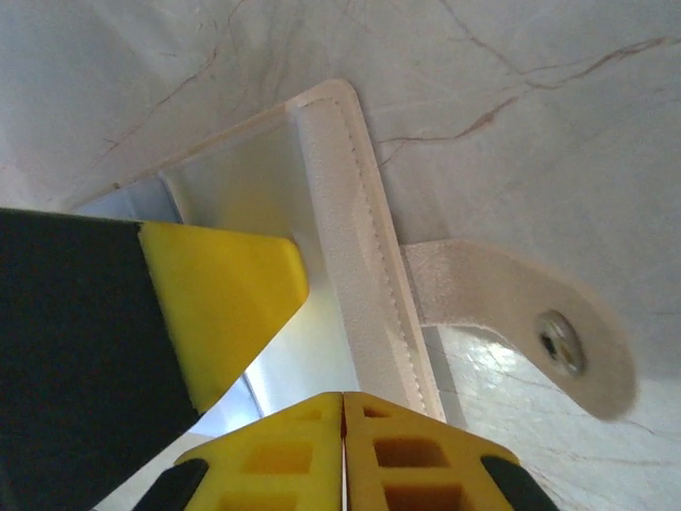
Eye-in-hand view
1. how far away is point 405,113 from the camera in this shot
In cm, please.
approx. 9.1 cm
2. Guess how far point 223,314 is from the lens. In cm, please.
approx. 8.2 cm
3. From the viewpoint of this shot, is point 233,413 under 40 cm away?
yes
